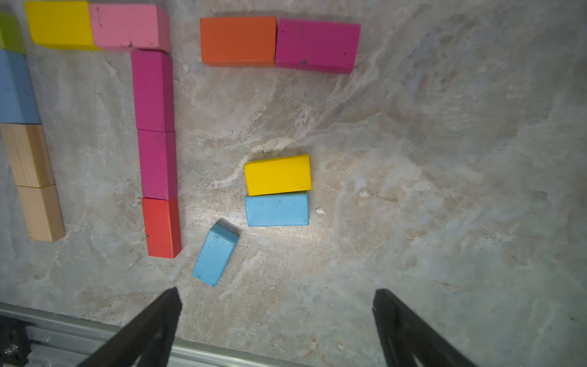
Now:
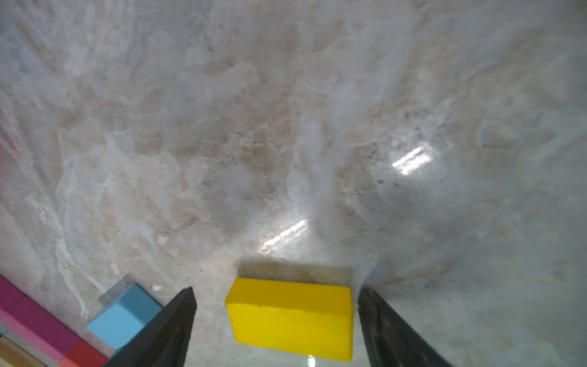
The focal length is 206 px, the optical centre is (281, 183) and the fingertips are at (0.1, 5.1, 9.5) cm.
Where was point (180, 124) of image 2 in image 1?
[439, 168]
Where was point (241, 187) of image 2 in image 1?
[431, 206]
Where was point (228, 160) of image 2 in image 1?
[440, 194]
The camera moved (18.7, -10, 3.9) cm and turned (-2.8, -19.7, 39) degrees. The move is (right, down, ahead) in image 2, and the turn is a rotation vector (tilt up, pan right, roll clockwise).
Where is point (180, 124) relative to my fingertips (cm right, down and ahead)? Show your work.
Match in image 1: (439, 168)
Lens distortion: small
With the camera's turn undone = (439, 168) rotated by (2.8, 19.7, -39) degrees = (519, -18)
Shift in x = 519 − 180 = 339 px
Pixels from centre = 519 − 281 = 238 px
Depth = (focal length × move right − pixels from centre × move ahead) ÷ shift = (206 × 18.7 − 238 × 3.9) ÷ 339 = (3852.2 − 928.2) ÷ 339 = 2924 ÷ 339 = 8.6 cm
Right of the camera ≈ -4.2 cm
Down from the camera ≈ -2.3 cm
Offset = (right, down, depth) − fingertips = (-4.2, -2.3, 8.6) − (0.1, 5.1, 9.5) = (-4.3, -7.4, -0.9) cm
Is that point where the fingertips would close? no
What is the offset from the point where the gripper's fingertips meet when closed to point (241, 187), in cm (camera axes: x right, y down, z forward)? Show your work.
Match in image 1: (431, 206)
Lens distortion: small
With the camera's turn undone = (431, 206) rotated by (2.8, 19.7, -39) degrees = (545, 32)
Shift in x = 545 − 241 = 304 px
Pixels from centre = 545 − 281 = 264 px
Depth = (focal length × move right − pixels from centre × move ahead) ÷ shift = (206 × 18.7 − 264 × 3.9) ÷ 304 = (3852.2 − 1029.6) ÷ 304 = 2822.6 ÷ 304 = 9.3 cm
Right of the camera = (x − centre x) × depth ÷ focal length = (241 − 281) × 9.3 ÷ 206 = -1.8 cm
Down from the camera = (y − centre y) × depth ÷ focal length = (187 − 183) × 9.3 ÷ 206 = 0.2 cm
Offset = (right, down, depth) − fingertips = (-1.8, 0.2, 9.3) − (0.1, 5.1, 9.5) = (-1.9, -4.9, -0.2) cm
Is that point where the fingertips would close? no
